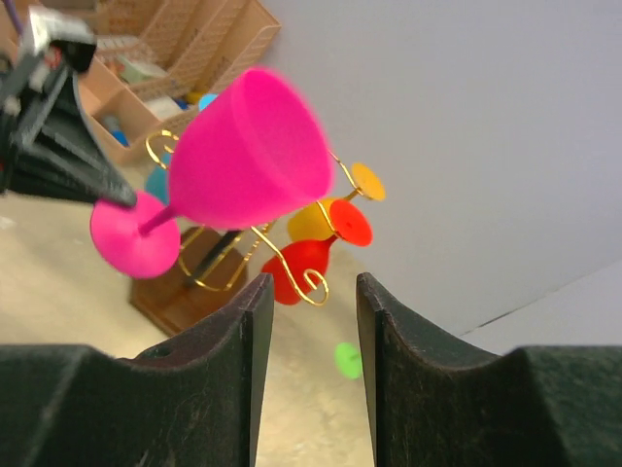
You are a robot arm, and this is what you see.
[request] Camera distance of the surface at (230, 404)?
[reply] The surface at (230, 404) sits about 0.075 meters away.
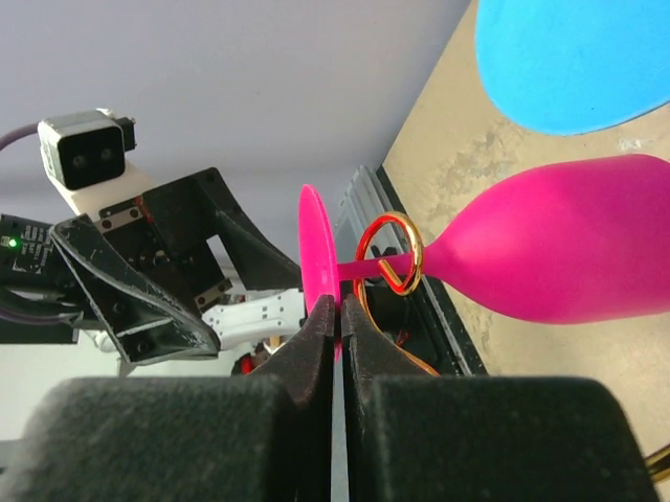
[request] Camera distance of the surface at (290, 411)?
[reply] The surface at (290, 411) sits about 0.043 meters away.
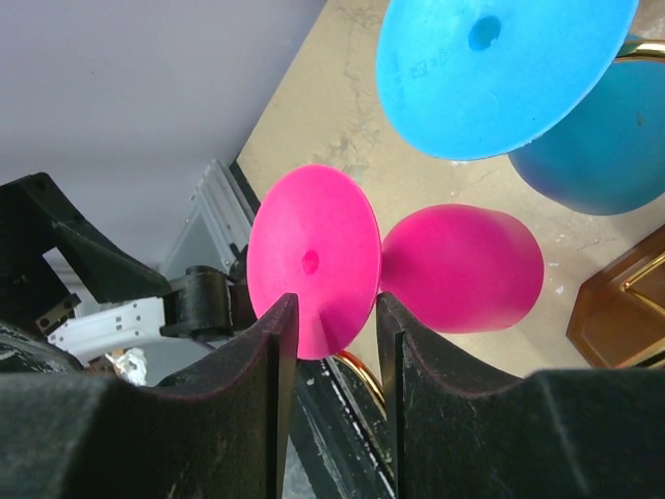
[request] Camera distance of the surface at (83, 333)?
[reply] The surface at (83, 333) sits about 0.500 meters away.
